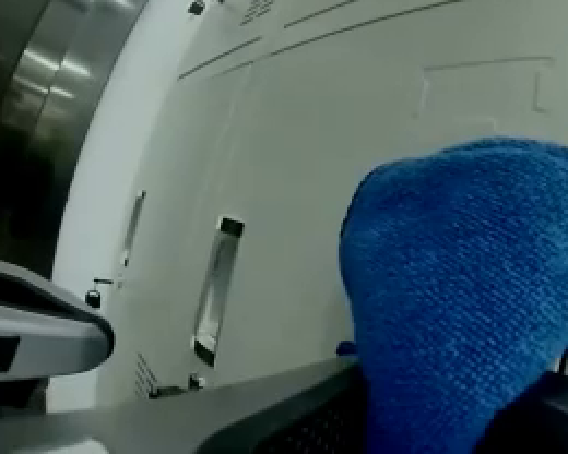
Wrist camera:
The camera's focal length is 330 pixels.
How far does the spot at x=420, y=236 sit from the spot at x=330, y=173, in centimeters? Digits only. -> 11.4
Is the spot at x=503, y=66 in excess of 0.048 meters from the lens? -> yes
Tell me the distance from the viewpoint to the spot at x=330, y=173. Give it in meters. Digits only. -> 0.183
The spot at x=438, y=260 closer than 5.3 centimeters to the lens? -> no
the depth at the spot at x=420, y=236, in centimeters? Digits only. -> 7.4
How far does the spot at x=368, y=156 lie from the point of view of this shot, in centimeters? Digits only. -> 16.3
